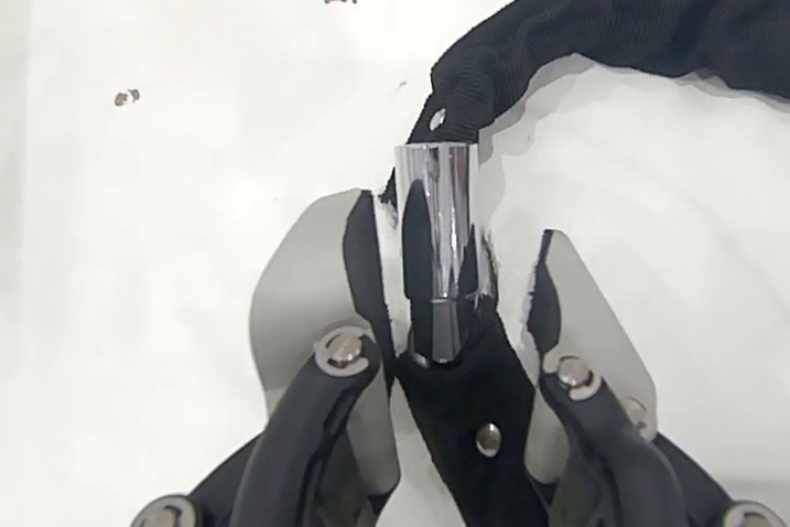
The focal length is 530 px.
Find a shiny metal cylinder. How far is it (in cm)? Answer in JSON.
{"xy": [450, 284], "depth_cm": 11.8}
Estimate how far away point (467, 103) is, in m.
0.139
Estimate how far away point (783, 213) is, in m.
0.142
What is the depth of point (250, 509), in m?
0.066
